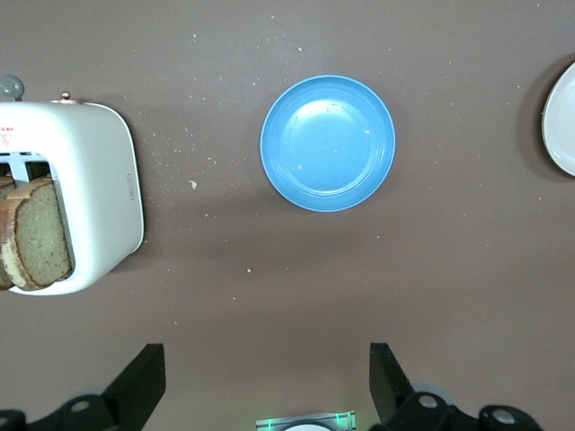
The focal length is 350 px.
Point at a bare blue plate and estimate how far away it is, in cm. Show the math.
Position in the image: (328, 144)
Edges: (327, 74), (327, 212)
Apparent span = 212 - 74 = 138 px
Physical span ≈ 20.0 cm
Depth = focal length * physical span / apparent span = 350 * 20.0 / 138 = 50.7 cm
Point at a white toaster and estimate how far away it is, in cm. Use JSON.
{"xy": [99, 197], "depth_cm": 40.6}
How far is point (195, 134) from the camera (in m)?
0.52
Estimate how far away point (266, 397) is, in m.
0.66
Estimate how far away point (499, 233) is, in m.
0.58
